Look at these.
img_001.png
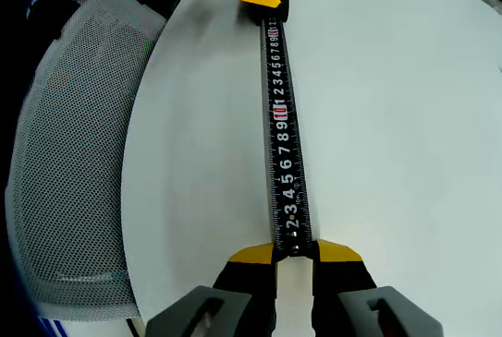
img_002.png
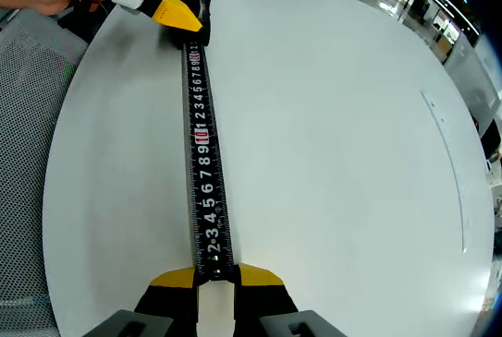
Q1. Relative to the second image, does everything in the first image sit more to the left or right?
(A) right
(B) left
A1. A

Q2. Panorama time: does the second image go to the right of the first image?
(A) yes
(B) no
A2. A

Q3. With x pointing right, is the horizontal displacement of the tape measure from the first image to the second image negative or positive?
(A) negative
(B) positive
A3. A

